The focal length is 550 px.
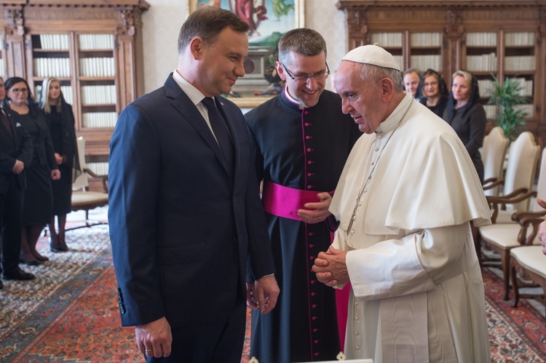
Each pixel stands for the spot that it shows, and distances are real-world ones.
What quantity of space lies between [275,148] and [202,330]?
3.35 feet

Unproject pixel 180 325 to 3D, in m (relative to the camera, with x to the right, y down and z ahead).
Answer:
(-0.28, 0.43, 1.65)

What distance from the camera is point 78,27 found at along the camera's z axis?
792cm

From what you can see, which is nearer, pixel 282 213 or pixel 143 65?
pixel 282 213

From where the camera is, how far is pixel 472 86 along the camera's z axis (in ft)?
16.3

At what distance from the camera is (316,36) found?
2217mm

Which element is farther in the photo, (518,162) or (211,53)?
(518,162)

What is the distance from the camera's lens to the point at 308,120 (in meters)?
2.49

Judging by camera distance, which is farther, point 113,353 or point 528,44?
point 528,44

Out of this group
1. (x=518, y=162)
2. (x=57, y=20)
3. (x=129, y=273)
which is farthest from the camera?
(x=57, y=20)

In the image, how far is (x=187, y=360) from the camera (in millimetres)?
1710

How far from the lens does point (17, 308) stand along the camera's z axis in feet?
13.5

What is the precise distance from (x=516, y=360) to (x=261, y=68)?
19.9 feet

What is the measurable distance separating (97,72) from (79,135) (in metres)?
0.97

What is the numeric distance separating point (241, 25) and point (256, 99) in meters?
6.53

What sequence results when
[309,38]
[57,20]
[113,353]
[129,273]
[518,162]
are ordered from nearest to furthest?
[129,273]
[309,38]
[113,353]
[518,162]
[57,20]

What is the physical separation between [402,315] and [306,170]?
0.90 m

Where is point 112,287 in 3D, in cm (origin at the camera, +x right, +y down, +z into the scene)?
(-135, 90, 463)

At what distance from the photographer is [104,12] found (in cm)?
791

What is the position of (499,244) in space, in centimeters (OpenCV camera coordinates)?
(165, 45, 399)

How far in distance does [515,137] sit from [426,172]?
711 centimetres

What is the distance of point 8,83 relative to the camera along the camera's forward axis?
499 centimetres

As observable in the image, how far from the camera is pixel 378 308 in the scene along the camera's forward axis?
1.79m
